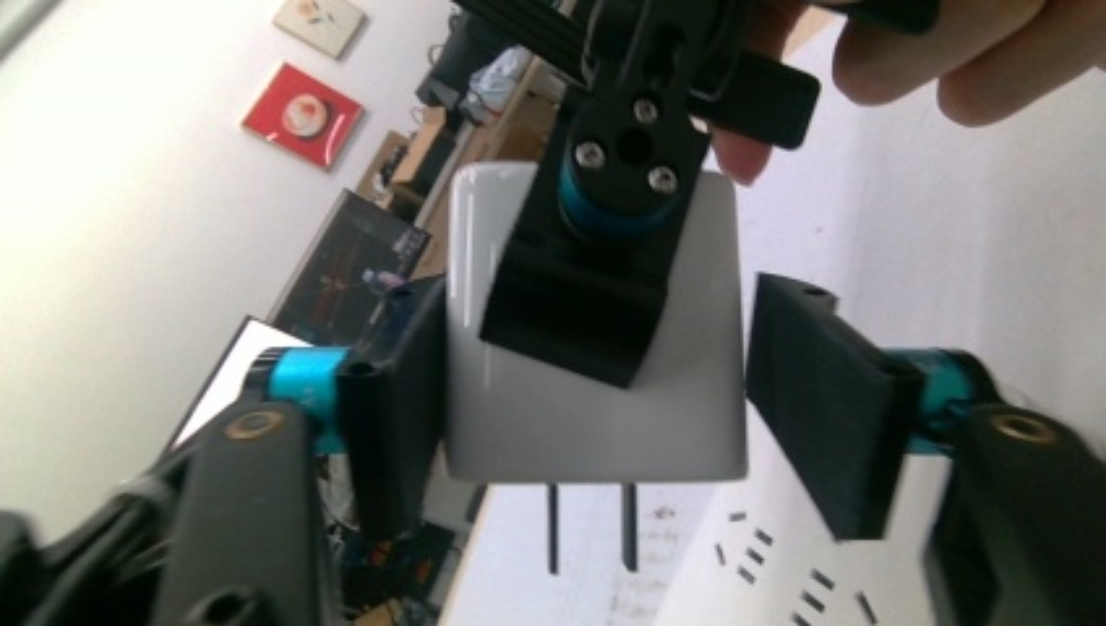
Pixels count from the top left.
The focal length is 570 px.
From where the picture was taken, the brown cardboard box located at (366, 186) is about 115.3 inches away.
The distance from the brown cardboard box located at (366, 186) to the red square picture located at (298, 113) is 19.3 inches.
